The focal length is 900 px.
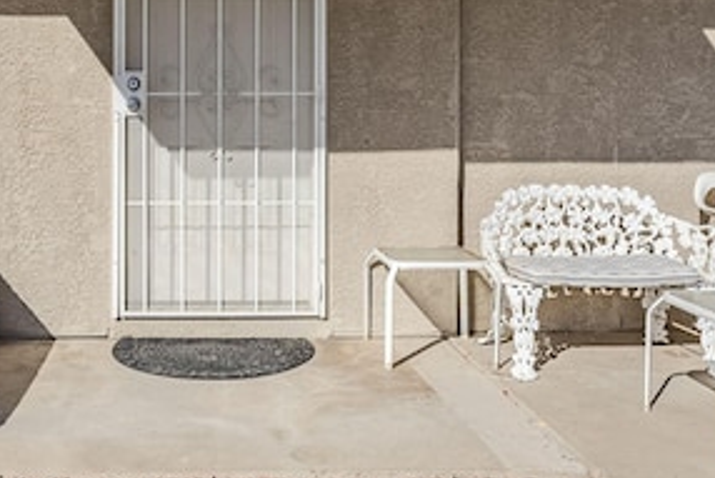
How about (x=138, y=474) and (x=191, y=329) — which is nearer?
(x=138, y=474)

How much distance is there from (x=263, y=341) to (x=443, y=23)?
2.24 metres

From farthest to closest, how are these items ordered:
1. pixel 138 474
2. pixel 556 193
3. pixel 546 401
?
pixel 556 193 > pixel 546 401 > pixel 138 474

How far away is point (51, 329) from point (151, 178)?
43.9 inches

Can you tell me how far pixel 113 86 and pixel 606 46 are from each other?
10.2ft

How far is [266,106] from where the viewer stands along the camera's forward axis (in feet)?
18.3

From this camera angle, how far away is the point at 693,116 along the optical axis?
19.9ft

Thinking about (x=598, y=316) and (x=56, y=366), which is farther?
(x=598, y=316)

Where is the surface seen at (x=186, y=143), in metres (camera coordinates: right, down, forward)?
(-1.07, -0.59, 5.51)

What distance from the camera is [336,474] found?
148 inches

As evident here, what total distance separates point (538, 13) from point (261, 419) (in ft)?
10.3

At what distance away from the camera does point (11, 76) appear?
5203 mm

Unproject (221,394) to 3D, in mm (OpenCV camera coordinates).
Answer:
(-702, 777, 4642)

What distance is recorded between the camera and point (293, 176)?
566 cm

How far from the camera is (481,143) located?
5843 mm

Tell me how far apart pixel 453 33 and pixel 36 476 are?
11.7 ft

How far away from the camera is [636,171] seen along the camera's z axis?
605 cm

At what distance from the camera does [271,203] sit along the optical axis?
5663mm

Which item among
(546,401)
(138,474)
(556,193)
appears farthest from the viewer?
(556,193)

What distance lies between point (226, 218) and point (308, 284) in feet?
2.16

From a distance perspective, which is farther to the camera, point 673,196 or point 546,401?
point 673,196

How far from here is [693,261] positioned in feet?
18.5

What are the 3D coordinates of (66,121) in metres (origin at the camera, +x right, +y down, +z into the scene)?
(-1.79, -0.71, 5.30)
